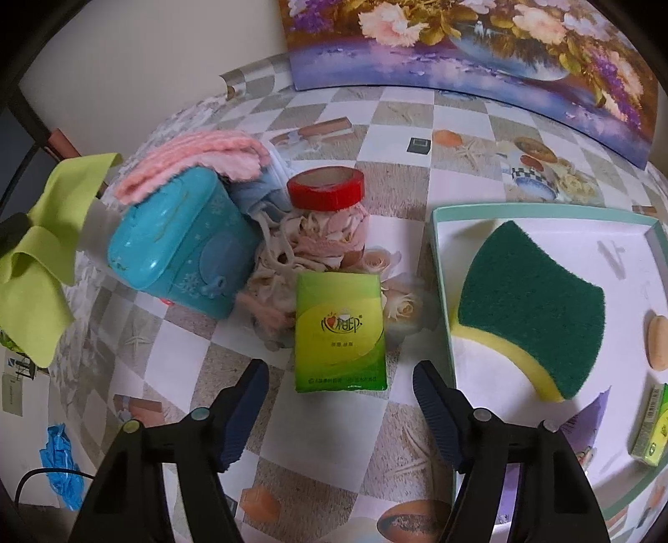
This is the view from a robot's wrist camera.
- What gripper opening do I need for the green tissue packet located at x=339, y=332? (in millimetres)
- That'd be about 45 mm.
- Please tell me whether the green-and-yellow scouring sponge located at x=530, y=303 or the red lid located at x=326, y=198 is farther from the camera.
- That's the red lid.
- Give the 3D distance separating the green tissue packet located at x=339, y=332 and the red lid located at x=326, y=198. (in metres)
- It comes to 0.092 m.
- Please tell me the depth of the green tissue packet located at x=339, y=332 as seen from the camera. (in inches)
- Around 4.9 in.
